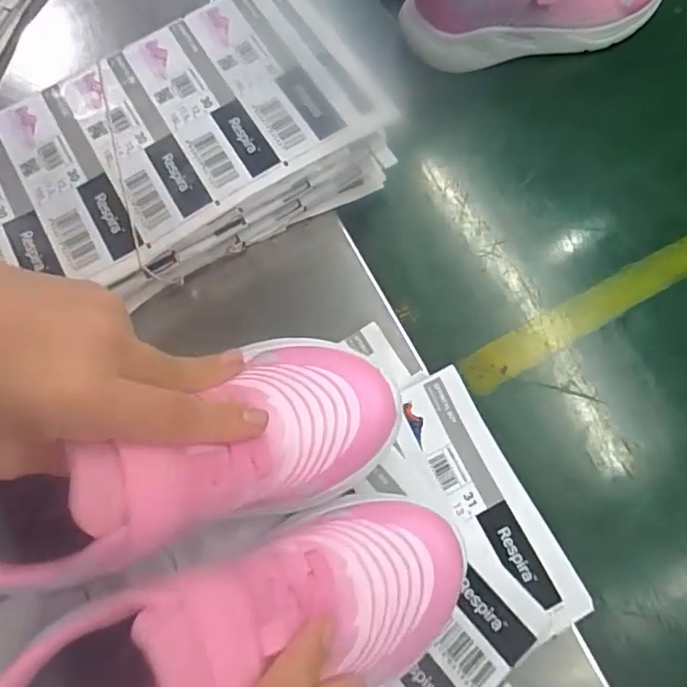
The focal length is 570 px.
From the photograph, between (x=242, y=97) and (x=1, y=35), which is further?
(x=1, y=35)

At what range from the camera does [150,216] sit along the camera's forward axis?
0.307 meters

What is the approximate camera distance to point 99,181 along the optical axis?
314 millimetres

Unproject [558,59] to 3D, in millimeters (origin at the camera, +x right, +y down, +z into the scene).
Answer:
(167, -222, 420)

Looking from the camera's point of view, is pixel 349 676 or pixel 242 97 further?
pixel 242 97

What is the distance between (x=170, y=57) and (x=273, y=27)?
0.218 feet

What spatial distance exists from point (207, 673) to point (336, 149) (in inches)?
9.85

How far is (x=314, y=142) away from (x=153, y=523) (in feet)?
0.680

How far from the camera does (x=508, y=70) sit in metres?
0.442

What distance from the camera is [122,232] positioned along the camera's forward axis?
30.6 centimetres

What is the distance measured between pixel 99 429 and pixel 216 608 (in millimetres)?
78

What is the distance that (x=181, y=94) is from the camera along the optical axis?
12.82 inches

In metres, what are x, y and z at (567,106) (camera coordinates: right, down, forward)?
(0.190, -0.202, 0.460)

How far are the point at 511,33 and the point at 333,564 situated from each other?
364 mm

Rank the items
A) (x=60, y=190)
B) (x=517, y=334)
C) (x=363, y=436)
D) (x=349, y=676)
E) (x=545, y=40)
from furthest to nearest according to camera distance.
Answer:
(x=545, y=40), (x=517, y=334), (x=60, y=190), (x=363, y=436), (x=349, y=676)

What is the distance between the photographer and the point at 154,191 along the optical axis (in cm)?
30.9

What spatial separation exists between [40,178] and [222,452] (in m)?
0.200

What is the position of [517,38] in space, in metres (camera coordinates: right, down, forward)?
(0.126, -0.222, 0.391)

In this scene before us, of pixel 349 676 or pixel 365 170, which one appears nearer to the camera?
pixel 349 676

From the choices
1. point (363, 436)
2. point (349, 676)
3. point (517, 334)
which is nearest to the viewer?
point (349, 676)

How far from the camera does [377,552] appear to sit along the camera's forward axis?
261mm

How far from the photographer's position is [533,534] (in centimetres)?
30.6

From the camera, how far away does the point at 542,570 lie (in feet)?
0.985
